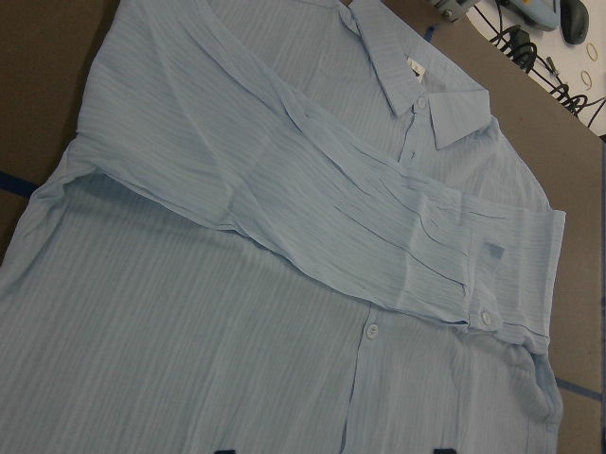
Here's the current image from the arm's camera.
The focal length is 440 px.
What's the straight distance from the surface at (211, 327) over to the surface at (14, 253)? Roughly is fine.
Answer:
Approximately 5 inches.
Which is the more distant of the surface at (69, 36) and the surface at (462, 331)?
Answer:
The surface at (462, 331), I'd say.
Check which of the surface at (309, 333) and the surface at (14, 253) is farther from the camera.
Answer:
The surface at (309, 333) is the more distant one.
Give me the range from the camera to the surface at (77, 164). Roughly is fine.
Answer:
It's roughly 11 inches from the lens.
what depth is the surface at (298, 370) at
Roughly is fine.
Answer:
Close to 13 inches.
Tell me the distance between the camera and the surface at (211, 327). Roughly is fine.
Answer:
It's 12 inches away.
Tell me the distance between the surface at (298, 370) and the surface at (77, 164). Roughly is fine.
Answer:
~8 inches
